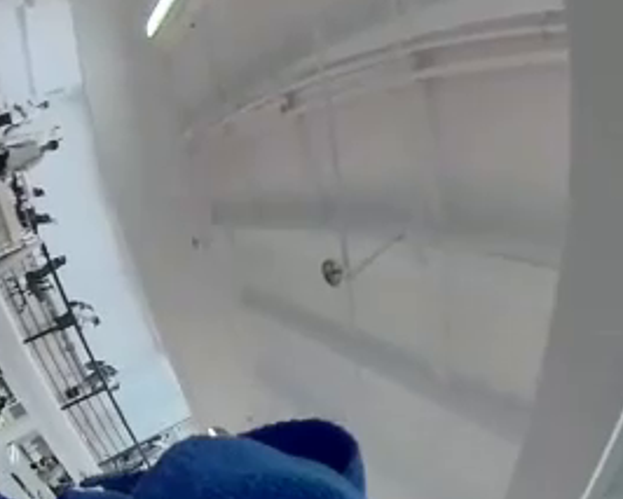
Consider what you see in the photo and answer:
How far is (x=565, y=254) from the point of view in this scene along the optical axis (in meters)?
0.620

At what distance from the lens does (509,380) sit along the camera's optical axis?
2.325 metres

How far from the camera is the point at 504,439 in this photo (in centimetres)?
235.6

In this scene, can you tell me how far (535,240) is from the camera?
6.839 ft

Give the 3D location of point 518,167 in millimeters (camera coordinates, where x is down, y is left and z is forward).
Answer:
(-579, -1259, 2109)

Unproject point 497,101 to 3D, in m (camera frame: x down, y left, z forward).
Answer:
(-0.981, -1.114, 2.131)

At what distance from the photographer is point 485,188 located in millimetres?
2311

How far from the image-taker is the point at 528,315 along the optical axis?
217.1cm

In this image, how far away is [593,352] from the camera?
0.580m

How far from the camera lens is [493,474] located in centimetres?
244.1

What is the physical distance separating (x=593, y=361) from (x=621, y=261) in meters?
0.216

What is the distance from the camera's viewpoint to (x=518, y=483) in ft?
2.428

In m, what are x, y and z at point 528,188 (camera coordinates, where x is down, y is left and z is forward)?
(-0.451, -1.315, 2.078)
